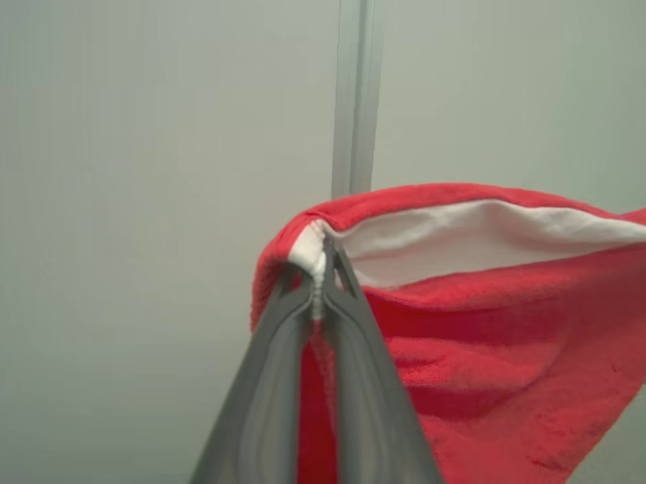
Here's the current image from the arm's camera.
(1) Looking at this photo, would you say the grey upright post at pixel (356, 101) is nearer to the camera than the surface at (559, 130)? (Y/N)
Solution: Y.
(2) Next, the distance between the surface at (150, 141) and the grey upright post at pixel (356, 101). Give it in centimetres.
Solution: 29.6 centimetres.
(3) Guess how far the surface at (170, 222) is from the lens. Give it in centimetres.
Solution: 43.8 centimetres.
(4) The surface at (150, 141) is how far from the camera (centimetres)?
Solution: 40.4 centimetres.
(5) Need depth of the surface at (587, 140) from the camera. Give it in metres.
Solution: 0.642 metres.
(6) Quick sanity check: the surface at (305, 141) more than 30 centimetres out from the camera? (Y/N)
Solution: Y.
